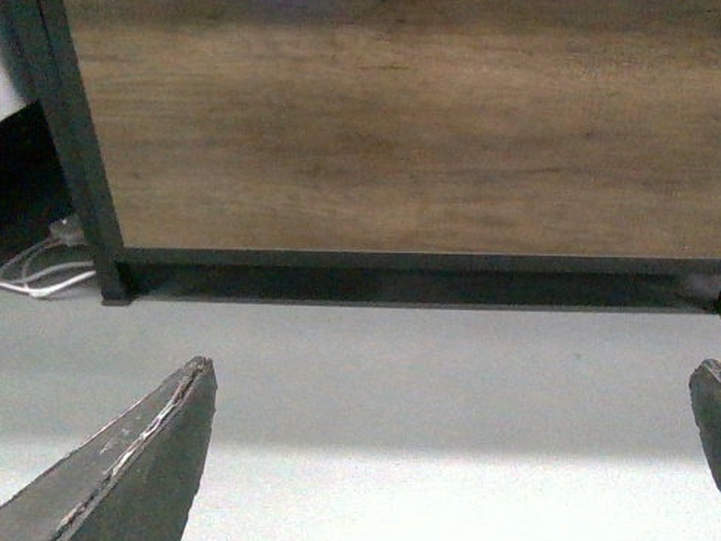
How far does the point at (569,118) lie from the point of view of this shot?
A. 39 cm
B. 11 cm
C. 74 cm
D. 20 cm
C. 74 cm
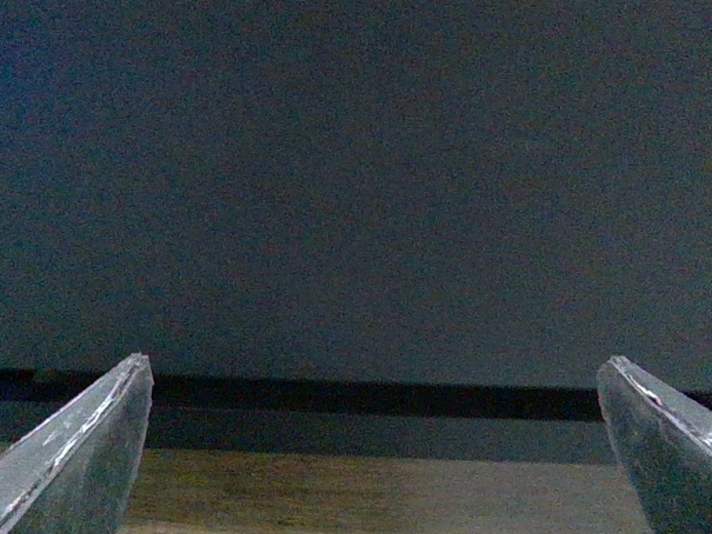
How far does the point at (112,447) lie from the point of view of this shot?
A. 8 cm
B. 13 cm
A. 8 cm
